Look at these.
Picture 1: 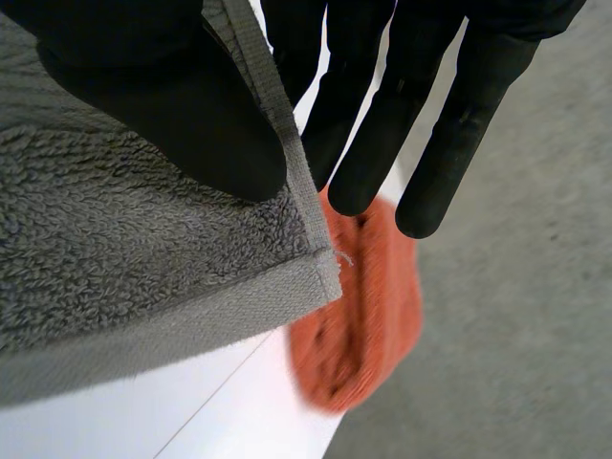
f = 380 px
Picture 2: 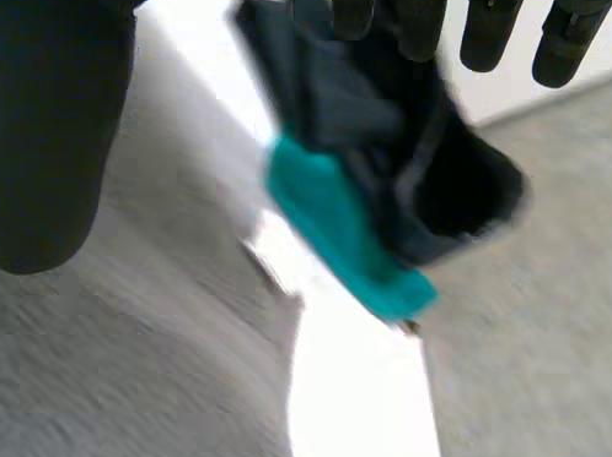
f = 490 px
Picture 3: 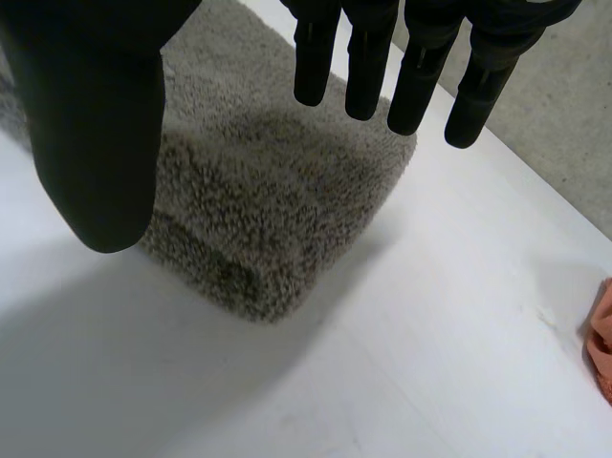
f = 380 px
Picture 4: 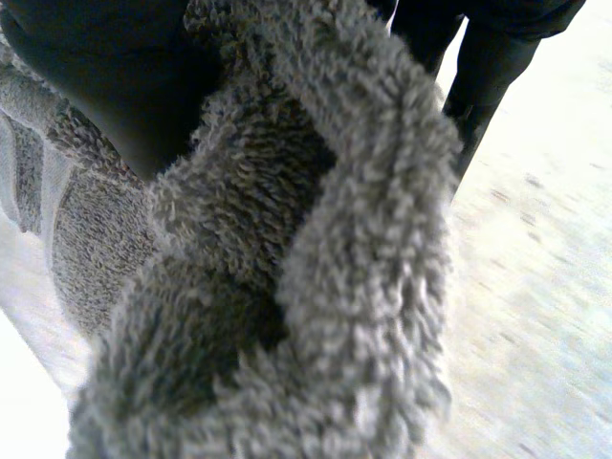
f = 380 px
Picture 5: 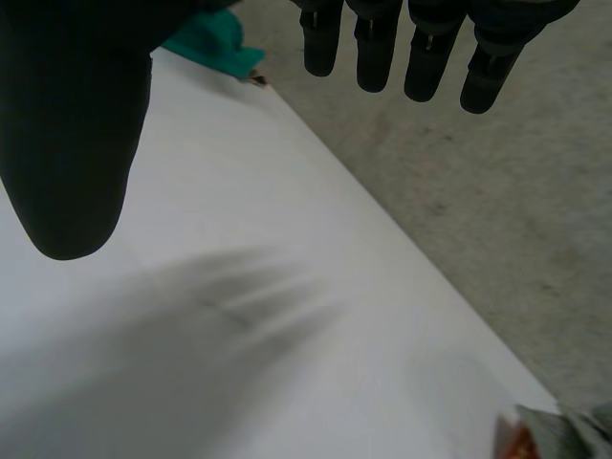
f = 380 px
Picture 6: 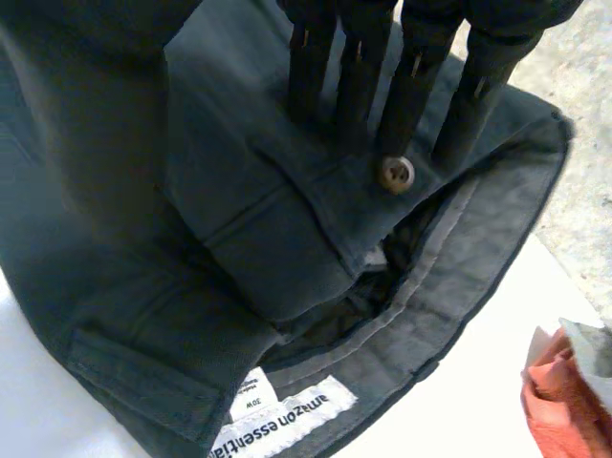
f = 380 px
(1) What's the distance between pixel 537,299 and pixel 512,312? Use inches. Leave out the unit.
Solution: 3.8
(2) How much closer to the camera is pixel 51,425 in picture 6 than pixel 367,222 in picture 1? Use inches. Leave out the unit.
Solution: 7.0
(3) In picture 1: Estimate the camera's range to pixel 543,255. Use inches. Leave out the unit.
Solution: 23.1
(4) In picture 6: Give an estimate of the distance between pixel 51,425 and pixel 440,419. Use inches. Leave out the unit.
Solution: 8.0
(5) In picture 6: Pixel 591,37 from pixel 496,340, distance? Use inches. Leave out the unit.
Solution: 18.1
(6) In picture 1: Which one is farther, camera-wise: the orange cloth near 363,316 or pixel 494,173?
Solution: pixel 494,173
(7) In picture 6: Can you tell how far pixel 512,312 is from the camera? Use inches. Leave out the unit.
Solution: 14.7
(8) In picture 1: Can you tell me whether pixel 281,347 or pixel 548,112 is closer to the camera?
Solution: pixel 281,347
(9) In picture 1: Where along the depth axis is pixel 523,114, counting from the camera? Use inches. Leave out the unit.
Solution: 21.2
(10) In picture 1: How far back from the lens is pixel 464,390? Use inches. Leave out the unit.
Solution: 28.9
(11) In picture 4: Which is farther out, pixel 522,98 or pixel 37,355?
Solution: pixel 522,98
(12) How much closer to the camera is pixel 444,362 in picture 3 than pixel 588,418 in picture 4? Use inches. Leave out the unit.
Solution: 11.2
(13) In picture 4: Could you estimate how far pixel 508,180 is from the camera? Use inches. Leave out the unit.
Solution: 20.8
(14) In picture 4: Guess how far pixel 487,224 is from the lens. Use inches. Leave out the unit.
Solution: 20.2
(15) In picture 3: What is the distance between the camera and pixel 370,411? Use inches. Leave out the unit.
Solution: 5.6
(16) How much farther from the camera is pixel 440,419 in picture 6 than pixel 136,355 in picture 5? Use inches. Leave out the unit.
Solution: 2.0
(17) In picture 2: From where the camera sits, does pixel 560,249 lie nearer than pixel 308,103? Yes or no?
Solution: No.
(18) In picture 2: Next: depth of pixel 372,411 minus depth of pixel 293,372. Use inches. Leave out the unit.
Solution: 4.2
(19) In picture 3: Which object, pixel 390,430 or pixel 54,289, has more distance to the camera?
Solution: pixel 390,430
